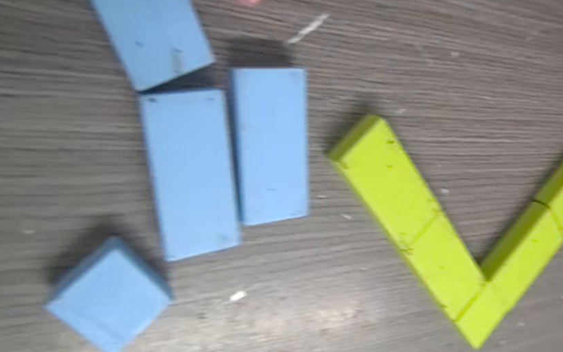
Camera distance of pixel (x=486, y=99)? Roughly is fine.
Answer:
It's about 24cm away.
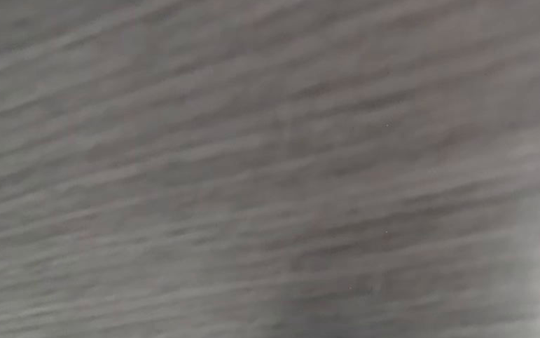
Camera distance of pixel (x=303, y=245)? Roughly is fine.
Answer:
It's about 8cm away.
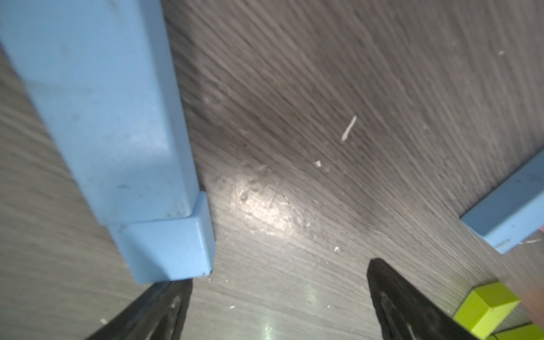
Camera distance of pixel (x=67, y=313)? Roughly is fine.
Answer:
It's about 10cm away.
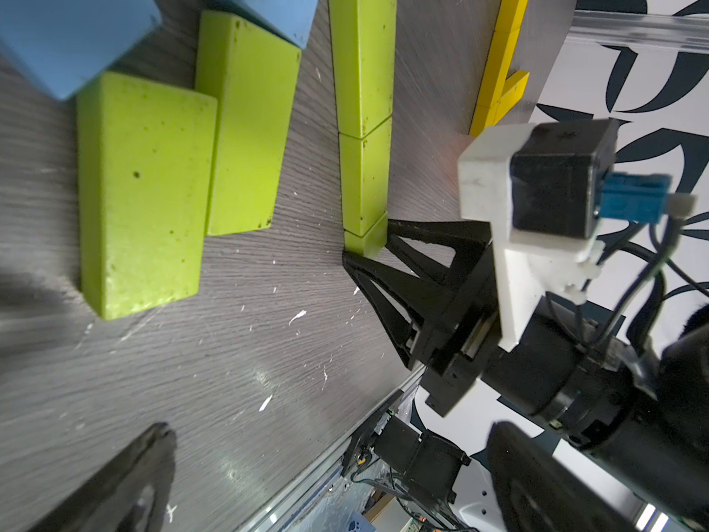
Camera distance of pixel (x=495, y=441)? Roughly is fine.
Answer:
It's about 10cm away.
